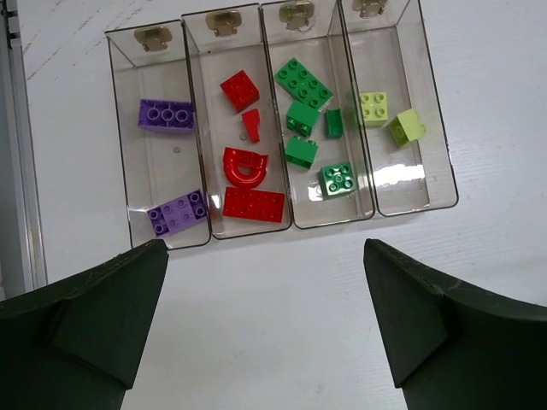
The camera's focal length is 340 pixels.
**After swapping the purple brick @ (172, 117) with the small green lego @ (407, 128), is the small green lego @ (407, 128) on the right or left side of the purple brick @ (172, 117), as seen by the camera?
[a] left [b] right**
a

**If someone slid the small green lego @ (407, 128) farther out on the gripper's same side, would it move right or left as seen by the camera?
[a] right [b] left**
a

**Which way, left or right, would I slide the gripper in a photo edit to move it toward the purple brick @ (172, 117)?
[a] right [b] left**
b

